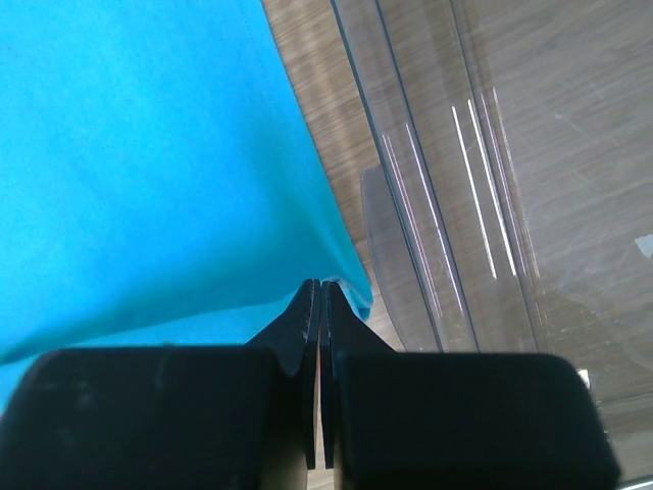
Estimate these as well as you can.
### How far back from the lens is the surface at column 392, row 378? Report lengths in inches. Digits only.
1.3

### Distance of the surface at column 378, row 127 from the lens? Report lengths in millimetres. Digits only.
218

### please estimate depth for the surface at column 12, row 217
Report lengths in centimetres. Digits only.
25.3

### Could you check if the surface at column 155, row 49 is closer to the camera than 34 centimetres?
yes

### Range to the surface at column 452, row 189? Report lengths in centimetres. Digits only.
22.2

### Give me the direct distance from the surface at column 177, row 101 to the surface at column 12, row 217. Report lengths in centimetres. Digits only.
13.6

